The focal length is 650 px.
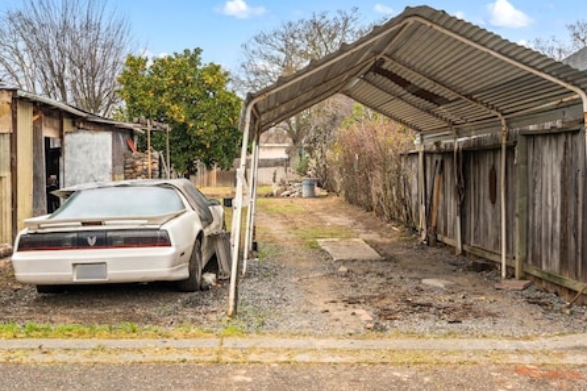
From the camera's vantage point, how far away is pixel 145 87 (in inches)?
908

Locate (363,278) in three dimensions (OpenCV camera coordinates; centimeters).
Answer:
(94, 112, 879)

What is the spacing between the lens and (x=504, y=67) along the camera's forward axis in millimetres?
7041

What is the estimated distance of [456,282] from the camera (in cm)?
851

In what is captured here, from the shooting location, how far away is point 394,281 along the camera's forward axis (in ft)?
28.3

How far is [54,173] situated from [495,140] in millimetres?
8980

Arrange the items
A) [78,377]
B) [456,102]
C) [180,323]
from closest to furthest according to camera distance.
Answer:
[78,377] < [180,323] < [456,102]

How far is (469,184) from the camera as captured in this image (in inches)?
405

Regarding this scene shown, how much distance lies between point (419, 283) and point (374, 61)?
2.95 m

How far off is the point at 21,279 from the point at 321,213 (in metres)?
14.0

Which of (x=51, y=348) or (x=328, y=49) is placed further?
(x=328, y=49)

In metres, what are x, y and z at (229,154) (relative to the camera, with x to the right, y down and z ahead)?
(-2.48, -1.58, 24.90)

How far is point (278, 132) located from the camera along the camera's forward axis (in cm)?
5366

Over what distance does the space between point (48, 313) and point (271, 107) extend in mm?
3685

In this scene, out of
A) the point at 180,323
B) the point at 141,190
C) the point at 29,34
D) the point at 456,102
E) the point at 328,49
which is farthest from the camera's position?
the point at 328,49

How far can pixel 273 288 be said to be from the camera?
26.0ft

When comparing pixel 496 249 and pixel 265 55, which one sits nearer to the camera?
pixel 496 249

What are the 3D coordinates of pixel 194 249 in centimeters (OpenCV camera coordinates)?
(-115, 62, 740)

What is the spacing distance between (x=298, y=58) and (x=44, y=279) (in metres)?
30.2

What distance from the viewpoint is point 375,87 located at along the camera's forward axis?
33.8 ft

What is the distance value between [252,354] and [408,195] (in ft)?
33.1

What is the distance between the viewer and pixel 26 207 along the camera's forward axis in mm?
11159

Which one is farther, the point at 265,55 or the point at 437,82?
the point at 265,55
